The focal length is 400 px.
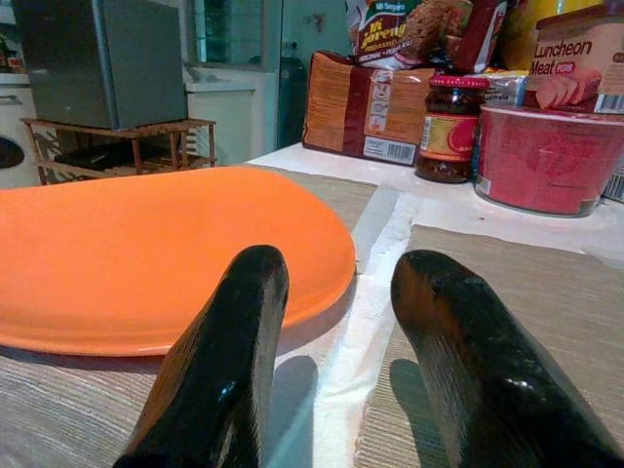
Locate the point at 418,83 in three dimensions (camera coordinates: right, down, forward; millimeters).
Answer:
(124, -169, 451)

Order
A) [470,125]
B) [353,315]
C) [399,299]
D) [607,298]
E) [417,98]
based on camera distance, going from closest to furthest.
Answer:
1. [399,299]
2. [353,315]
3. [607,298]
4. [470,125]
5. [417,98]

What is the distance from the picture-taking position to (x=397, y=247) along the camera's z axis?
0.259m

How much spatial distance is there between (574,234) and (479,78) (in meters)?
0.182

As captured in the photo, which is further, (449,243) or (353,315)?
(449,243)

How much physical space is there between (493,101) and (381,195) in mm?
174

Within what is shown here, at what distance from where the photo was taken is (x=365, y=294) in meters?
0.199

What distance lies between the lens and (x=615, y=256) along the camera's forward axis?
0.884 ft

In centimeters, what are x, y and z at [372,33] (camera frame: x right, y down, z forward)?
(7.3, -23.2, 46.2)

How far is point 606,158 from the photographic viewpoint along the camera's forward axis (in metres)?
0.322

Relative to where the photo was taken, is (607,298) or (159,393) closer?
(159,393)

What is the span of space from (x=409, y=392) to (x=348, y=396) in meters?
0.022

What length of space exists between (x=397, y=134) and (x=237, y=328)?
455 millimetres

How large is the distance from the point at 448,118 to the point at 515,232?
158mm

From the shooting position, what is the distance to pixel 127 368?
14.4 centimetres

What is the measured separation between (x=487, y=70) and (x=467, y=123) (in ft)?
0.300

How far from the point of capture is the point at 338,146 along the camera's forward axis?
52.5 cm

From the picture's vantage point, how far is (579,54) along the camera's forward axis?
311mm

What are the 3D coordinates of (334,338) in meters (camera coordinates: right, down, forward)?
(0.010, 0.045, 0.165)

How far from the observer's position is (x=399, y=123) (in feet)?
1.568

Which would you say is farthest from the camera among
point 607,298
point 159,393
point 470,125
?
point 470,125

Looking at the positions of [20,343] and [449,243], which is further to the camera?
[449,243]

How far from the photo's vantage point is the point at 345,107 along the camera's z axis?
500mm
